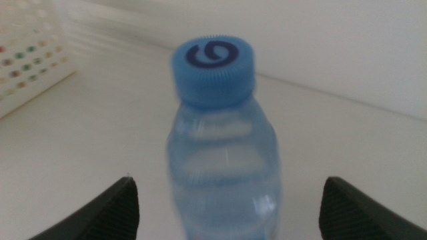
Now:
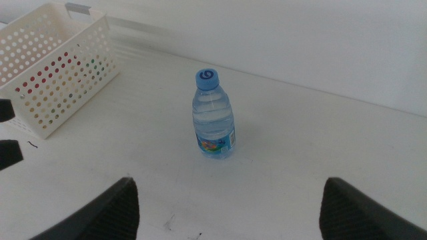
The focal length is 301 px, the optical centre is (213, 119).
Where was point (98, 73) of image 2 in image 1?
[27, 67]
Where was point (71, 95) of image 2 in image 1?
out of view
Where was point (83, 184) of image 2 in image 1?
out of view
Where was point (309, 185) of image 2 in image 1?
out of view
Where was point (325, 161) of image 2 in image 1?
out of view
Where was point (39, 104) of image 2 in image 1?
out of view
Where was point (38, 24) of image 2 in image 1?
out of view
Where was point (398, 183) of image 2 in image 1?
out of view
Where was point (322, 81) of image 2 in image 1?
out of view
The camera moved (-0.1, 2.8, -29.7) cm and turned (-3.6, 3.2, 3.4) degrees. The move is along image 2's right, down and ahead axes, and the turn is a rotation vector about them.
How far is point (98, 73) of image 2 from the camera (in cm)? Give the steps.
Match in image 1: (27, 67)
Lens distortion: small
Without the rotation = (27, 67) rotated by (3.6, -3.2, -3.4) degrees = (-3, 57)
Parallax in x = -3 − 98 = -101 px
Pixels from centre = -3 − 213 = -216 px
Depth = (focal length × move right − pixels from centre × move ahead) ÷ parallax = (301 × (-0.1) − (-216) × (-29.7)) ÷ (-101) = (-30.1 − 6415.2) ÷ (-101) = -6445.3 ÷ (-101) = 63.8 cm
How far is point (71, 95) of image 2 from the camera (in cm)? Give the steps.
Match in image 1: out of view, so can't triangulate
Depth by eye ≈ 59.4 cm
